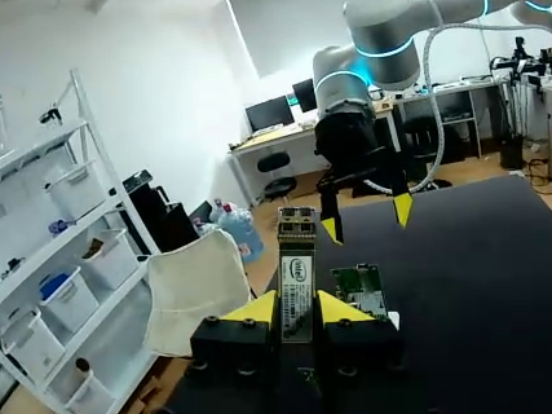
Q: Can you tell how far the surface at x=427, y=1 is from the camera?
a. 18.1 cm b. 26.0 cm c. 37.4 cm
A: b
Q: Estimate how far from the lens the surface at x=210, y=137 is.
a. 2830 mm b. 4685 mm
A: a
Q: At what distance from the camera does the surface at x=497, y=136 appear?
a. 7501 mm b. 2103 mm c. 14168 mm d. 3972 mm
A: b
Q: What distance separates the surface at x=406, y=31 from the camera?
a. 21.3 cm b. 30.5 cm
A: b
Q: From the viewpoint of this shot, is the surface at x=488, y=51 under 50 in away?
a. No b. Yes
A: a
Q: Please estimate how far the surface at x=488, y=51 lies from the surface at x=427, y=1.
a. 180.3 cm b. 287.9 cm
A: b
